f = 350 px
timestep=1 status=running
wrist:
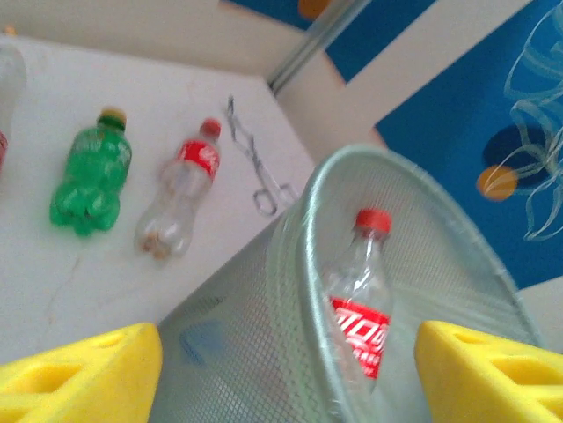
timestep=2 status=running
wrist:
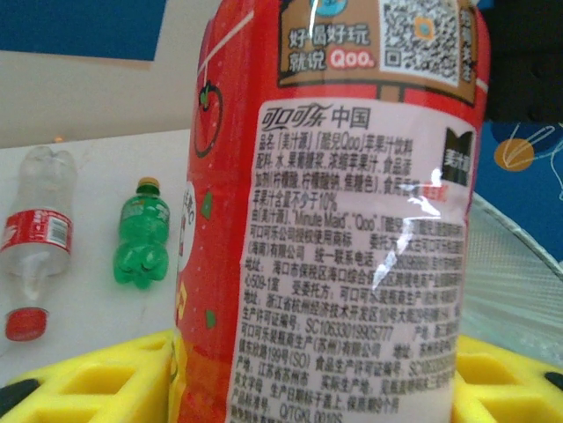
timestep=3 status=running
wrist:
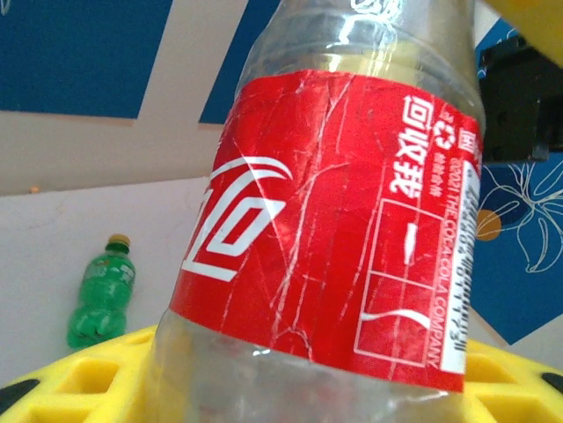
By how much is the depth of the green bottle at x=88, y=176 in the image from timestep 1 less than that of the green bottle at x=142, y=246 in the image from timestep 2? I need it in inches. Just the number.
2.1

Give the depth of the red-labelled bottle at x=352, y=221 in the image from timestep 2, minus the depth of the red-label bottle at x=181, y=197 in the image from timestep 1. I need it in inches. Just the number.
-14.2

